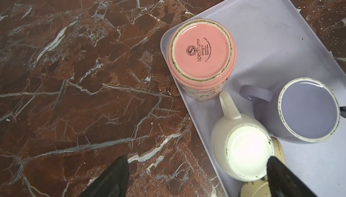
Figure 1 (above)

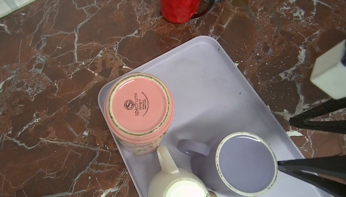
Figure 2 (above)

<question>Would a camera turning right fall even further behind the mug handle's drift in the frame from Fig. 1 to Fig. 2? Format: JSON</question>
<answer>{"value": "yes"}</answer>
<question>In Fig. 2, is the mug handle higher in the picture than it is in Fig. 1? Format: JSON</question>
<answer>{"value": "no"}</answer>
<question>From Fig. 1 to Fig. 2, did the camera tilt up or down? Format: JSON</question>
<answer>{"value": "up"}</answer>
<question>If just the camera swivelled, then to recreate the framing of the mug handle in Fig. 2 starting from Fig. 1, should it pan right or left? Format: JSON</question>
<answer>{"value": "right"}</answer>
